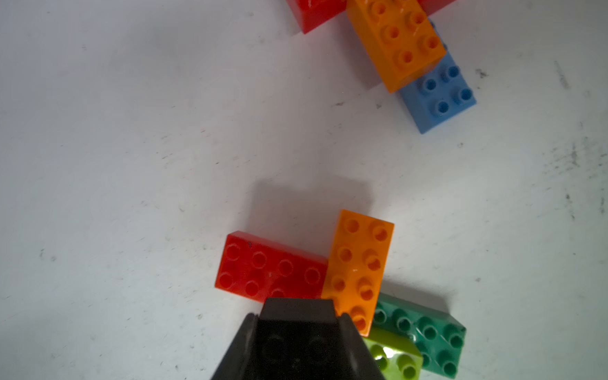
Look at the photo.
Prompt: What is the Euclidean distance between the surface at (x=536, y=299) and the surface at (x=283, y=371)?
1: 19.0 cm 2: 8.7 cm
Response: 1

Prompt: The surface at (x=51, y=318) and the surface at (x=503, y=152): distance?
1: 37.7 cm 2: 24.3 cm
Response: 1

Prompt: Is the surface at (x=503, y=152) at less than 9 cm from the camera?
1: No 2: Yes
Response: 1

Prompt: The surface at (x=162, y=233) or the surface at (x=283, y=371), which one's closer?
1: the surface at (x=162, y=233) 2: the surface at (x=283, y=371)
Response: 2

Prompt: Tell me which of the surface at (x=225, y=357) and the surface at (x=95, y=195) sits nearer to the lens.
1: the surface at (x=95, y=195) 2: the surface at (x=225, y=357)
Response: 2

